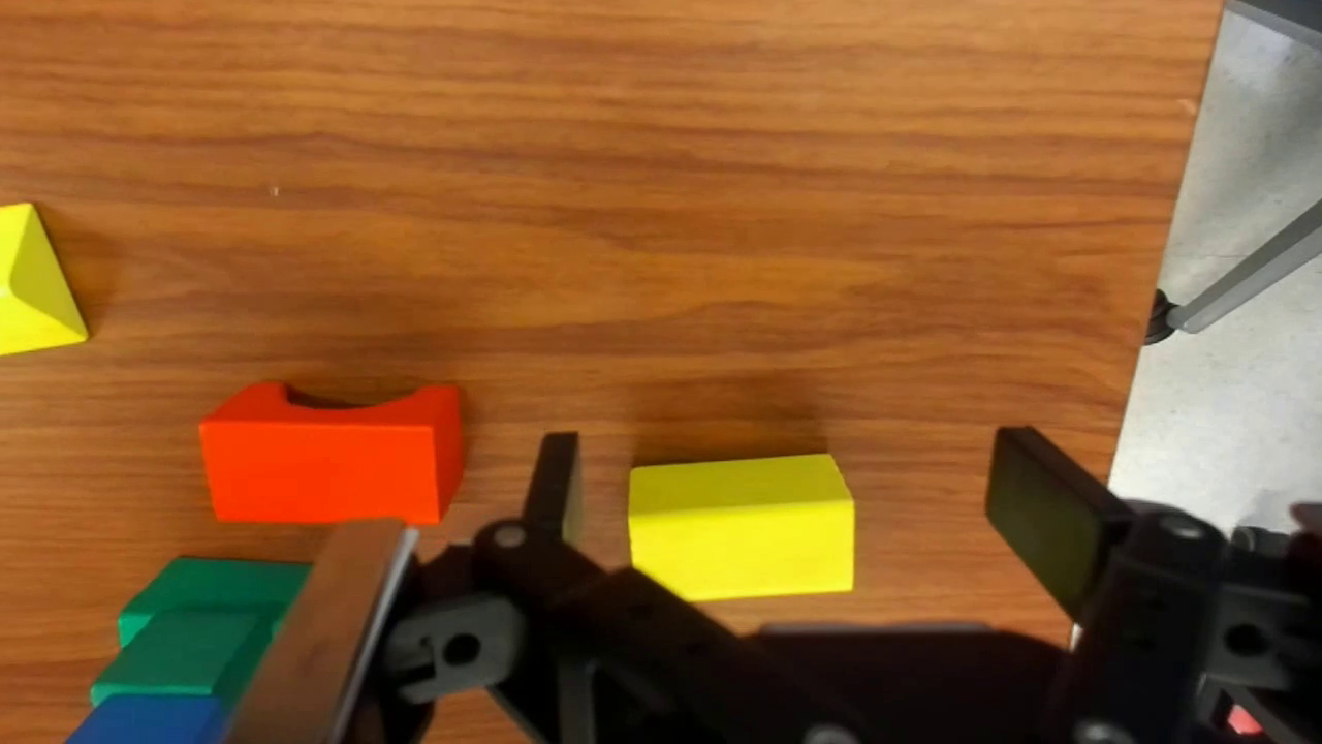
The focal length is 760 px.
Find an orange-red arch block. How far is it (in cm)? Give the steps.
Location: (305, 463)
Opposite edges: (330, 521), (332, 409)
Apparent span = √((332 - 330)² + (521 - 409)²) = 112 px
True span ≈ 3.0 cm
Depth = focal length × true span / apparent span = 760 × 3.0 / 112 = 20.4 cm
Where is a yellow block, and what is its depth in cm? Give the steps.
Location: (741, 523)
Opposite edges: (630, 537), (853, 521)
Apparent span = √((853 - 630)² + (537 - 521)²) = 224 px
True span ≈ 5.9 cm
Depth = focal length × true span / apparent span = 760 × 5.9 / 224 = 20.0 cm
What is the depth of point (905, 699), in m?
0.09
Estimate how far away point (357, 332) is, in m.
0.21
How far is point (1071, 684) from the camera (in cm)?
7.6
